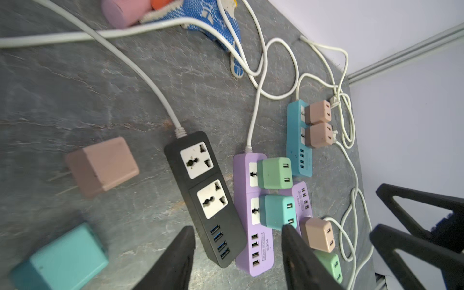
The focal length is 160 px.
direction to move the loose dusty-pink cube plug at pixel (101, 167) to reach the purple plastic power strip at pixel (261, 248), left or right: right
The horizontal direction the loose dusty-pink cube plug at pixel (101, 167) must move in the image to reach the green cube plug at pixel (275, 173) is right.
direction to move the loose dusty-pink cube plug at pixel (101, 167) to reach the black plastic power strip at pixel (200, 182), left or right: right
To place the loose teal cube plug at pixel (60, 261) at the purple plastic power strip at pixel (261, 248), the robot would have to move it horizontally to the right in the image.
the depth move for the loose dusty-pink cube plug at pixel (101, 167) to reach the purple plastic power strip at pixel (261, 248), relative to the camera, is farther
the on-screen vertical direction for getting the loose dusty-pink cube plug at pixel (101, 167) to the purple plastic power strip at pixel (261, 248) is down
In image terms, the vertical direction the loose teal cube plug at pixel (60, 261) must move to reach the black plastic power strip at pixel (200, 182) is up.
